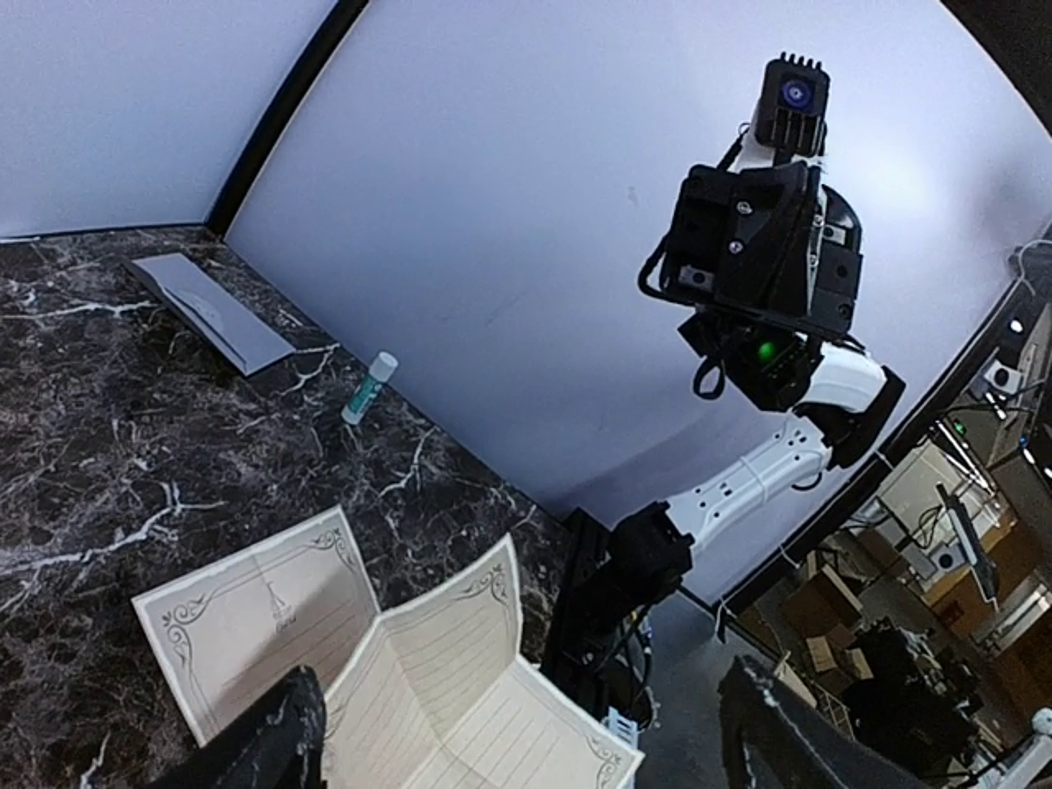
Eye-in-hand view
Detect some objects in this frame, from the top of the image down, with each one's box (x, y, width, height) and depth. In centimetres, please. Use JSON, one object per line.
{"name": "gray flat box", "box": [127, 253, 167, 123], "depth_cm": 59.4}
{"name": "cream decorative paper", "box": [133, 506, 247, 239], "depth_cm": 27.6}
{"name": "cream decorative paper", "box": [324, 536, 319, 253], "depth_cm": 31.9}
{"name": "cardboard box", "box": [781, 565, 82, 73], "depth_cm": 308.8}
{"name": "cardboard box", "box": [805, 636, 32, 40], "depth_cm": 290.7}

